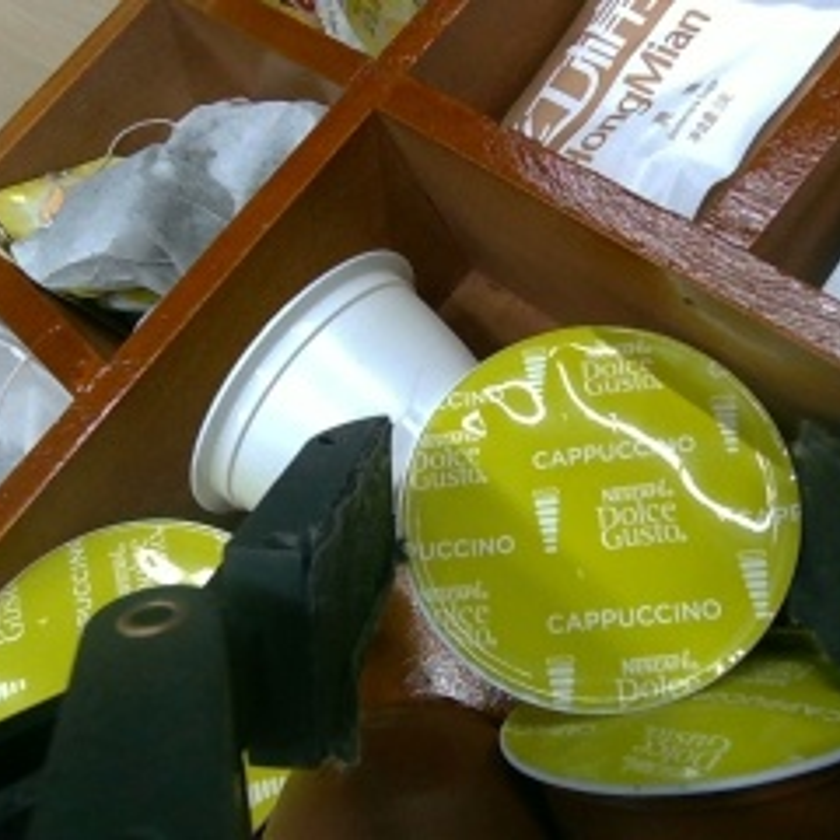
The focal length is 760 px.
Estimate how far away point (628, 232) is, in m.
0.098
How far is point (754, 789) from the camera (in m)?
0.077
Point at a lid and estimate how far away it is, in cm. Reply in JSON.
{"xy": [600, 495], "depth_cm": 10.0}
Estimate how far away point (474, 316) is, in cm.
15.7
